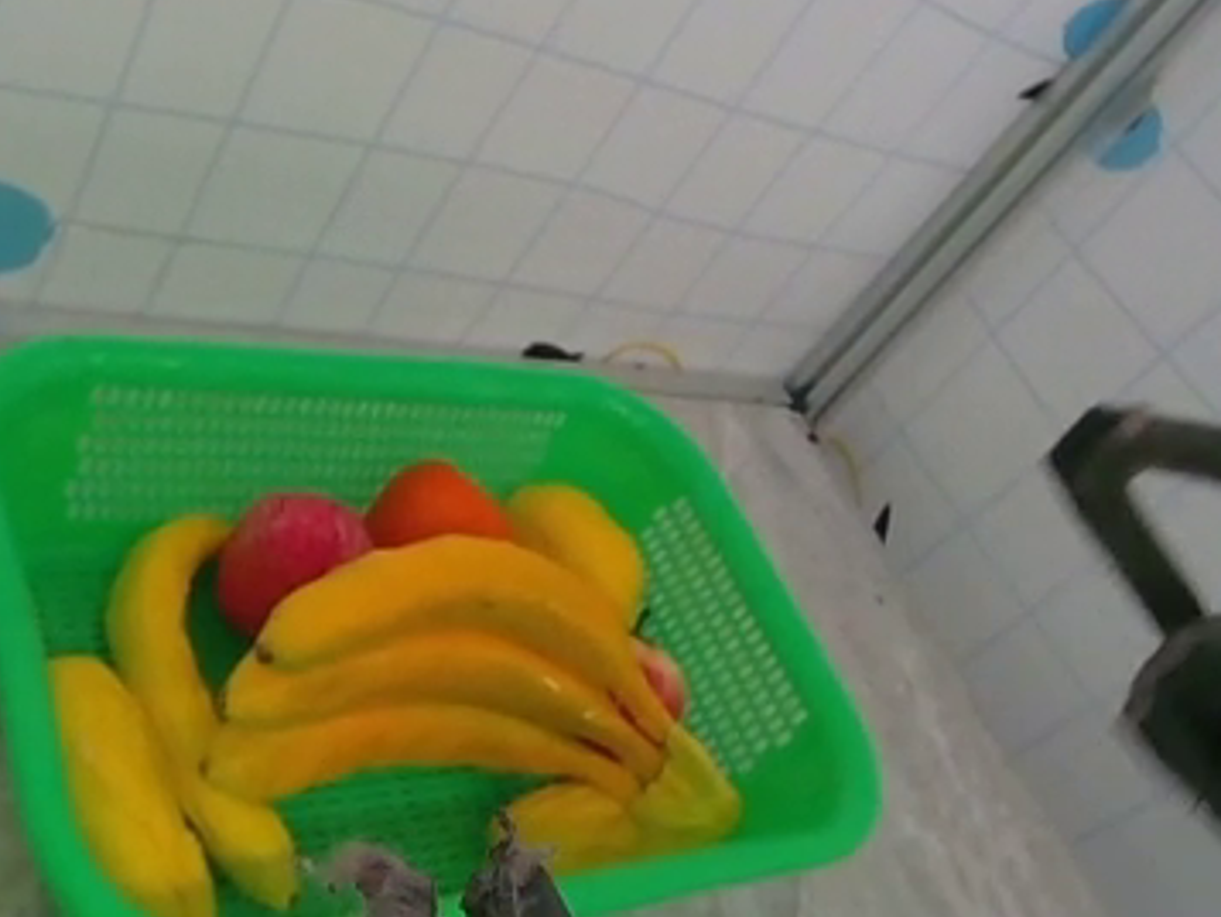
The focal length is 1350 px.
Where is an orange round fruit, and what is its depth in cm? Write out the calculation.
Location: (432, 497)
Edges: (369, 507), (492, 499)
Apparent size = √((492 − 369)² + (507 − 499)²) = 123 px
Real size ≈ 5.6 cm
Distance from the camera = focal length × real size / apparent size = 1350 × 5.6 / 123 = 61.5 cm
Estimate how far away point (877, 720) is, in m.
0.770
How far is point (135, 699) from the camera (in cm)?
50.5
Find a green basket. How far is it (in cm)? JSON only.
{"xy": [90, 439], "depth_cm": 55.1}
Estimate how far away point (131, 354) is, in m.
0.541
